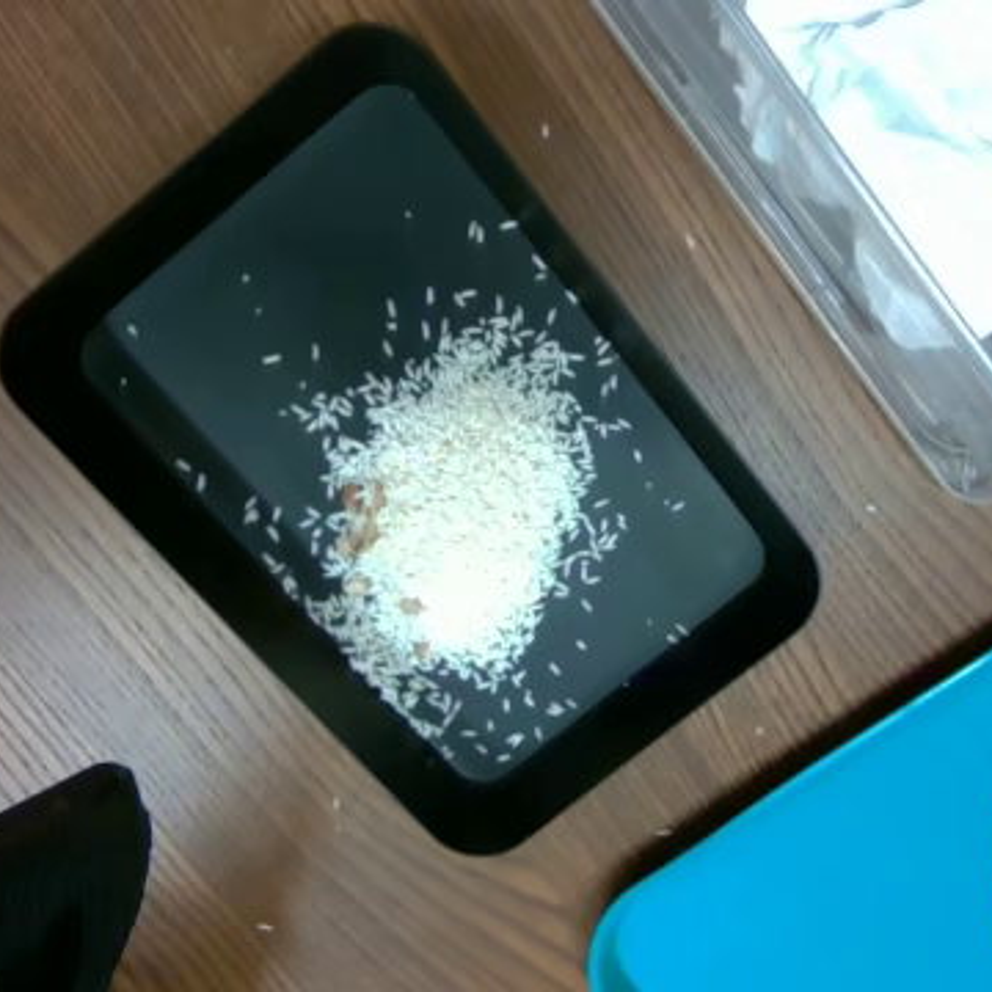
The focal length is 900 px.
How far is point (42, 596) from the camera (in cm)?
36.2
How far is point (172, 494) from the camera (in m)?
0.36
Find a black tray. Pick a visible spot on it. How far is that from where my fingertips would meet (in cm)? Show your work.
Where the fingertips would meet: at (570, 816), depth ~ 9.5 cm
Black tray: at (310, 221), depth ~ 33.9 cm
Forward = object depth - fingertip depth = 33.9 - 9.5 = 24.4 cm
Right of the fingertips ~ -10.1 cm
Down from the fingertips ~ -13.9 cm
Distance = sqrt(forward**2 + right**2 + down**2) = sqrt(24.4**2 + (-10.1)**2 + (-13.9)**2) = 29.8 cm
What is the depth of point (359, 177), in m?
0.34
